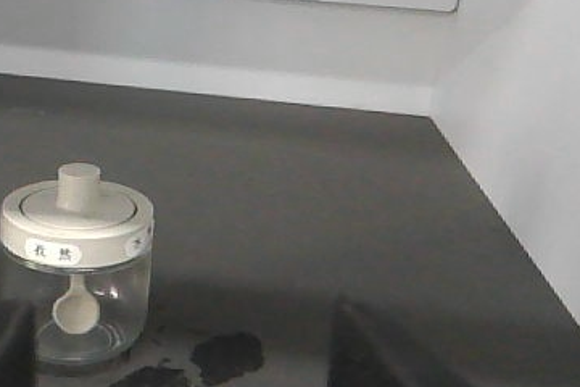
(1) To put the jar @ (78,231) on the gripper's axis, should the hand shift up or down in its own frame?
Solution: down
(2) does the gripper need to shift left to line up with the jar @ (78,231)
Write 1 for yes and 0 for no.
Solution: 1
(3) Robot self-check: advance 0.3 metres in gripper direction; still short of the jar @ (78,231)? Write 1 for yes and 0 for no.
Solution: 0
